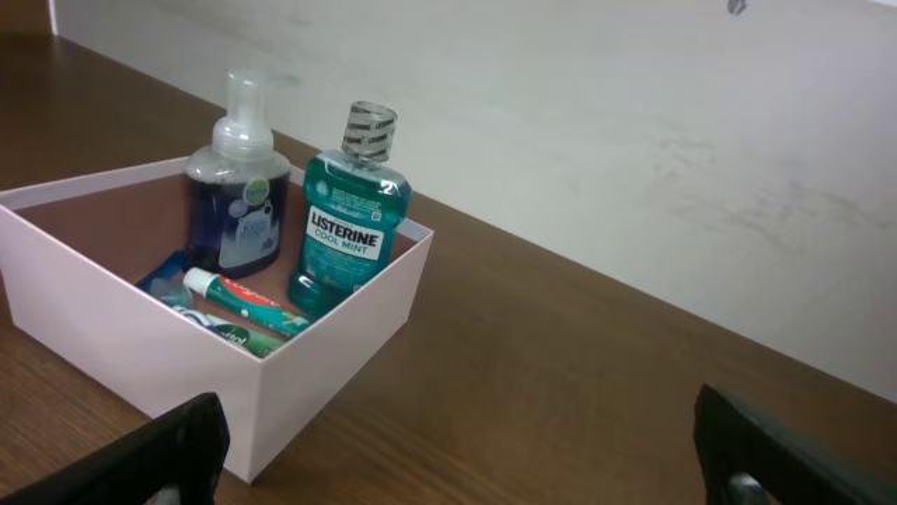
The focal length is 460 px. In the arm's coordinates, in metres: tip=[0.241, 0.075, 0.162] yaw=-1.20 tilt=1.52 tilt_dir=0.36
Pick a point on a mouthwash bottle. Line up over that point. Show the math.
Mouthwash bottle: pixel (356, 191)
Where the gripper would land: below the image
Offset right in the image: about -0.050 m
Offset up in the image: about 0.225 m
Image right, in the arm's axes = (cos(yaw), sin(yaw)) = (cos(-1.20), sin(-1.20)) = (0.362, -0.932)
Image up, in the arm's axes = (-sin(yaw), cos(yaw)) = (0.932, 0.362)
Move = offset right * image right + offset up * image up = -0.050 * (0.362, -0.932) + 0.225 * (0.932, 0.362) = (0.192, 0.128) m
New position = tip + move = (0.241, 0.075) + (0.192, 0.128) = (0.433, 0.203) m
Length of the move = sqrt(0.192^2 + 0.128^2) = 0.231 m
Already lined up (within 0.02 m)? 0.231 >= 0.02, so no
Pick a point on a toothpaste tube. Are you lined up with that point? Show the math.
Toothpaste tube: pixel (216, 288)
Where the gripper would land: below the image
Offset right in the image: about -0.138 m
Offset up in the image: about 0.223 m
Image right, in the arm's axes = (cos(yaw), sin(yaw)) = (cos(-1.20), sin(-1.20)) = (0.362, -0.932)
Image up, in the arm's axes = (-sin(yaw), cos(yaw)) = (0.932, 0.362)
Move = offset right * image right + offset up * image up = -0.138 * (0.362, -0.932) + 0.223 * (0.932, 0.362) = (0.158, 0.209) m
New position = tip + move = (0.241, 0.075) + (0.158, 0.209) = (0.399, 0.284) m
Length of the move = sqrt(0.158^2 + 0.209^2) = 0.262 m
Lined up (within 0.02 m)? 0.262 >= 0.02, so no
